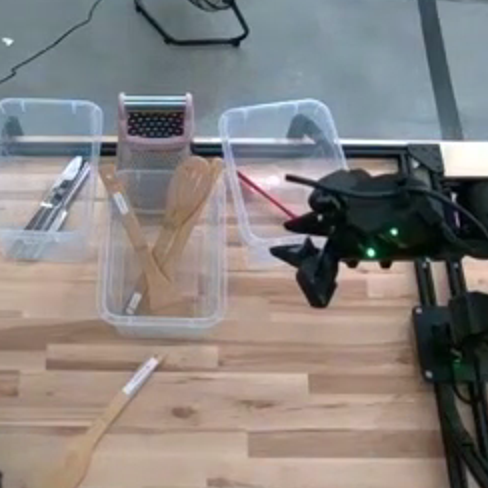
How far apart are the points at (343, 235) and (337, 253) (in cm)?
3.1
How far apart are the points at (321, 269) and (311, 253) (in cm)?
2.4
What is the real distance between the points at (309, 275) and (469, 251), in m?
0.158
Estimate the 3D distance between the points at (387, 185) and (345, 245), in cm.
11.7
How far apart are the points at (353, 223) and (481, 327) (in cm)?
33.0
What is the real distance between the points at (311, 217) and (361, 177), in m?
0.076
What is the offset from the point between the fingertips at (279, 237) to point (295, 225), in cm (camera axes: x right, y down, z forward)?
2.0, -1.5, -0.1
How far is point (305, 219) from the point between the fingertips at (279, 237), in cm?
4.0
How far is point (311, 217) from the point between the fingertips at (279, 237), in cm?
4.8
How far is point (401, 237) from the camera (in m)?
0.628
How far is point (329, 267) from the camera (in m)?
0.706
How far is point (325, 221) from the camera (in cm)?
68.6
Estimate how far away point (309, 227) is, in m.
0.805
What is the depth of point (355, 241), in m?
0.711
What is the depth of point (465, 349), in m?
0.920
